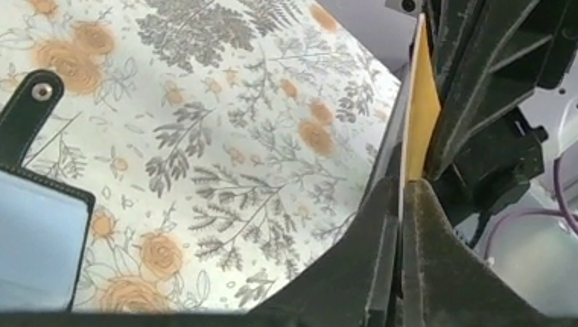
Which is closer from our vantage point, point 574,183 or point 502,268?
point 502,268

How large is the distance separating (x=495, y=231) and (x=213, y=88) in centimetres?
35.5

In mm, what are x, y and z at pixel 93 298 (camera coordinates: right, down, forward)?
(-97, 68, 366)

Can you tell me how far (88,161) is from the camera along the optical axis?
41.7 centimetres

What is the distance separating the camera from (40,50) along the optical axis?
446 mm

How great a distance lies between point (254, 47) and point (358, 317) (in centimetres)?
55.8

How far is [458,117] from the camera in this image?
19.4 cm

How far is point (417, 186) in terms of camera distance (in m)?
0.13

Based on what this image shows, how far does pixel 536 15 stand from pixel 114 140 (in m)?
0.29

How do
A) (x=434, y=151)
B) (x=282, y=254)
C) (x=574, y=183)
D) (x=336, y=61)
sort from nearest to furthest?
(x=434, y=151)
(x=282, y=254)
(x=336, y=61)
(x=574, y=183)

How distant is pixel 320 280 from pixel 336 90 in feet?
1.94

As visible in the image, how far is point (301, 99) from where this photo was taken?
615 mm

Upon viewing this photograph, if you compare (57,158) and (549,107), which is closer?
(57,158)

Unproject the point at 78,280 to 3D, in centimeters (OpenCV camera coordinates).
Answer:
(-10.4, 5.8, 36.2)

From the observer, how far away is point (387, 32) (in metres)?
0.83

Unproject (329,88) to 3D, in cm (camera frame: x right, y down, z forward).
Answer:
(4.2, -7.6, 66.4)

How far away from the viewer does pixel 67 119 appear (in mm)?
427

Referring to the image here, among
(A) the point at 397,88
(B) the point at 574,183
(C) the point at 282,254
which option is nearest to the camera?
(C) the point at 282,254

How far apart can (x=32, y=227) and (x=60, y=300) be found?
4.0 centimetres

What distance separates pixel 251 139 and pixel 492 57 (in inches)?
13.82

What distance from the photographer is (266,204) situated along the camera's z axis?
1.625ft

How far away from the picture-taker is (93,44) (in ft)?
1.58

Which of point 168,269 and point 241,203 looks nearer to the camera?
point 168,269
